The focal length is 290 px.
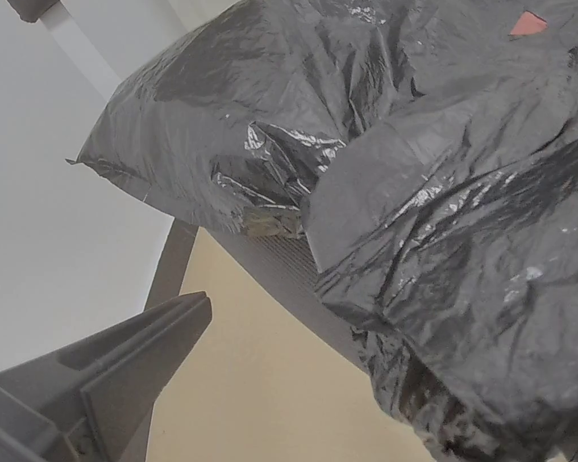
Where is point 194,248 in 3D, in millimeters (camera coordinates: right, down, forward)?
(-264, 54, 833)

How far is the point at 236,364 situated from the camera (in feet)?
2.07

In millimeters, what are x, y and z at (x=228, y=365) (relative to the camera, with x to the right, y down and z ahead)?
(-133, 292, 636)

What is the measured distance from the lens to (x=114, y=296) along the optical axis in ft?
2.03

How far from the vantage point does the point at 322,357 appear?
559mm

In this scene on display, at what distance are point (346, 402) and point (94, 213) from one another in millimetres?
607

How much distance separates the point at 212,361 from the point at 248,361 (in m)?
0.09

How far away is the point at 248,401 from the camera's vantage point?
58.5 centimetres

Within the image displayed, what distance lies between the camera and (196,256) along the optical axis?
81.4cm

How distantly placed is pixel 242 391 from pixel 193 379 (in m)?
0.13

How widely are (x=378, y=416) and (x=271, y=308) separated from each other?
29.8 centimetres

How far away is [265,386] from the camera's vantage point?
584mm

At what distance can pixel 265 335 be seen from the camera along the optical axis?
0.63 meters

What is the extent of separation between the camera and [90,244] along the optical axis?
1.883 ft

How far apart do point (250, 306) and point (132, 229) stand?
1.054ft

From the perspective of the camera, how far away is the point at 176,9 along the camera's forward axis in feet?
1.50

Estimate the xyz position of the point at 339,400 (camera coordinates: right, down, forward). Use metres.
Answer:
(0.079, 0.312, 0.515)
